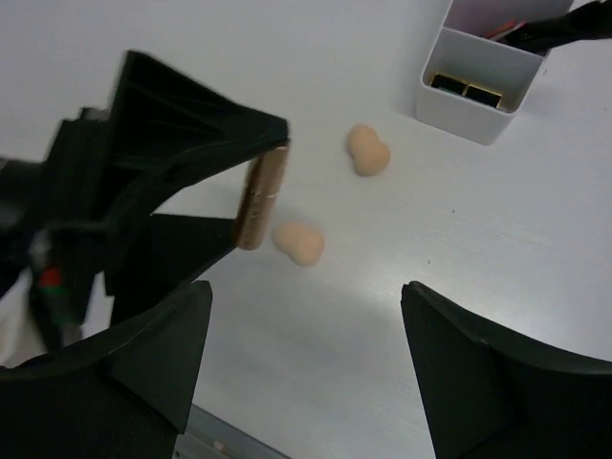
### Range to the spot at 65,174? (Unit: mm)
135 mm, roughly.

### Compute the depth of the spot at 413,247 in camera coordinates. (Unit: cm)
It's 39.5 cm away.

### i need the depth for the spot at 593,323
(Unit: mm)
Its depth is about 355 mm.

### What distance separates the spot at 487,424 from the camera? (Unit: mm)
Around 80 mm.

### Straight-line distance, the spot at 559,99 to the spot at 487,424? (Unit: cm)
43.2 cm or so.

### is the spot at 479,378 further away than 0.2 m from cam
No

